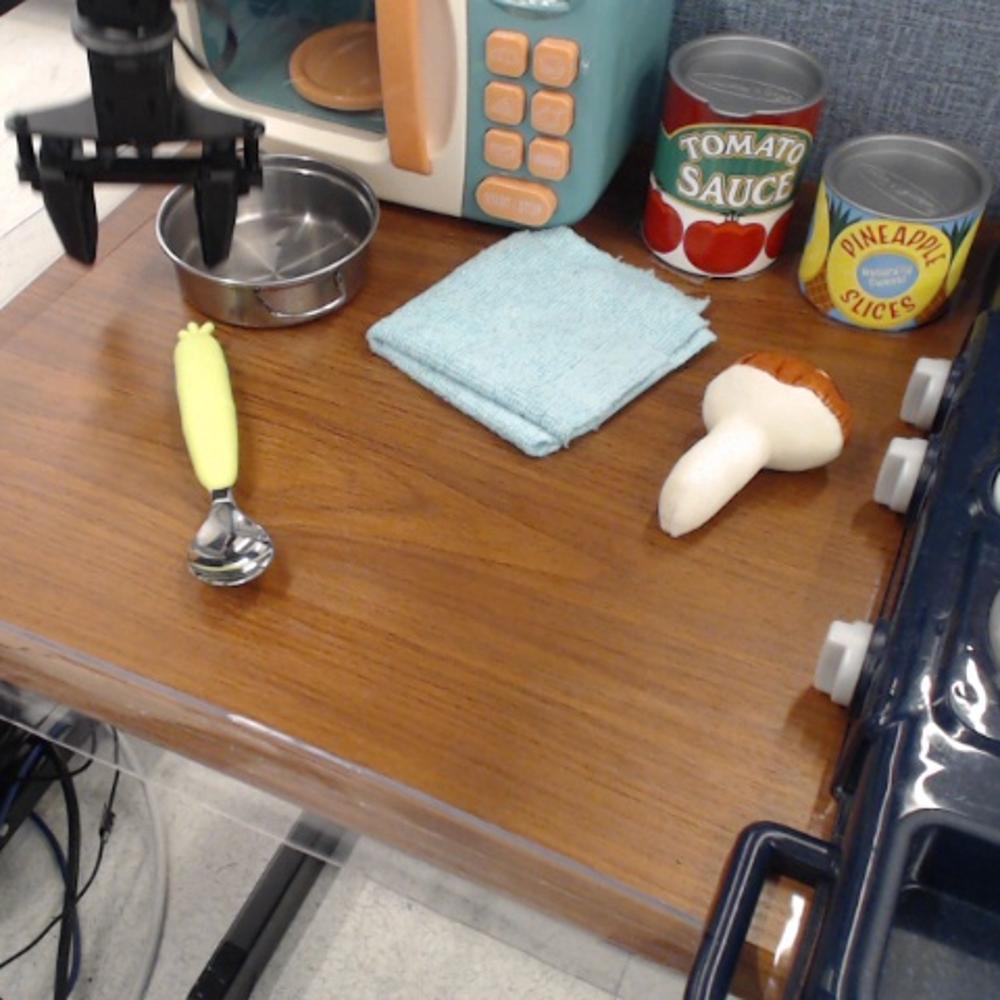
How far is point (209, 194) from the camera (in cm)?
53.2
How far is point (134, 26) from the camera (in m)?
0.473
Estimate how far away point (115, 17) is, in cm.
47.2
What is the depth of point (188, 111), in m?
0.528
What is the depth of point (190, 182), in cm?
53.7
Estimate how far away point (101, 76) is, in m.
0.489
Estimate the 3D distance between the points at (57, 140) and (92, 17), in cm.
6.7
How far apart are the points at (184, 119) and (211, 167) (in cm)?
2.2
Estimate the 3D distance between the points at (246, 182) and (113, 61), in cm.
8.2
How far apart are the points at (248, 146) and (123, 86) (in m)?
0.058
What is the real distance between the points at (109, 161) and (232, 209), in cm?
5.4
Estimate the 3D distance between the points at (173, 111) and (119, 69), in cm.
4.2
